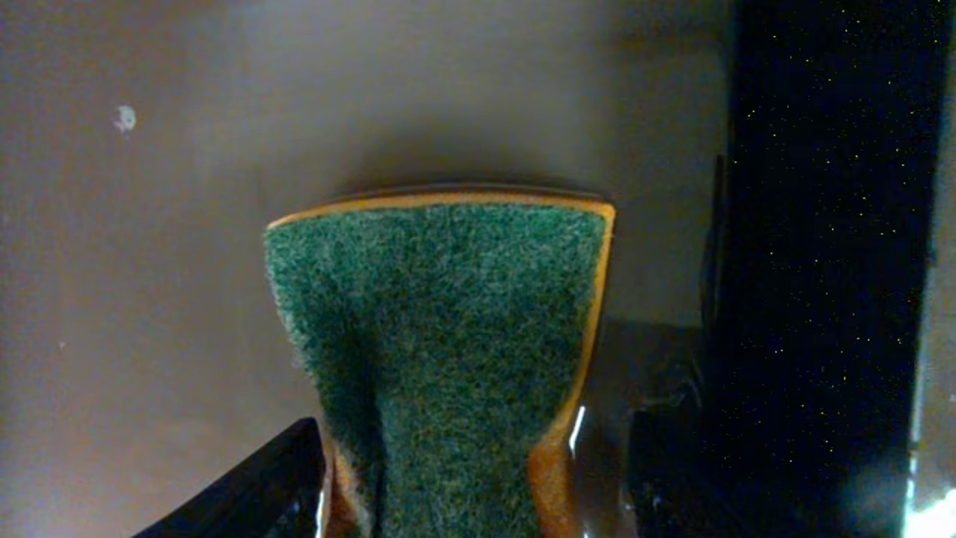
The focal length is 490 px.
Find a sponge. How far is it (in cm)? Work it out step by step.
Pixel: (439, 284)
Edge pixels: (304, 365), (587, 363)
Apparent size = sqrt((587 - 304)^2 + (365 - 363)^2) = 283 px
Actual size: about 5.3 cm
Distance from the camera = focal length * actual size / apparent size = 490 * 5.3 / 283 = 9.2 cm
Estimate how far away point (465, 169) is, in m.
0.096
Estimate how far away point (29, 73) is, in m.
0.105
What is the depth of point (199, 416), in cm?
10.8
